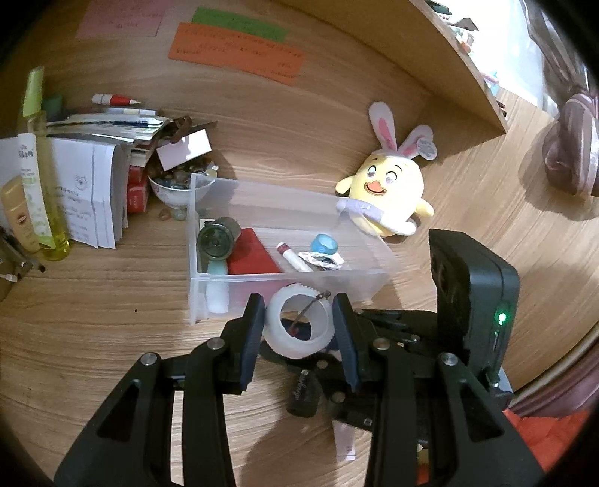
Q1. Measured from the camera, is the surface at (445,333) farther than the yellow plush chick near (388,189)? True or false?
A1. False

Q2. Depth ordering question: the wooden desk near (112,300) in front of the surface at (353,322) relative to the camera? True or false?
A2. False

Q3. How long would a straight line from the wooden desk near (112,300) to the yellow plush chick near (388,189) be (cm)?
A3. Around 45.2 centimetres

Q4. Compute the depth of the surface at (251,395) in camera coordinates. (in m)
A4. Around 0.171 metres

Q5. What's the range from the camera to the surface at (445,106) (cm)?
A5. Around 37.3 centimetres

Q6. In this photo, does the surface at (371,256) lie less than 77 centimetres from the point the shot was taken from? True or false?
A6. True

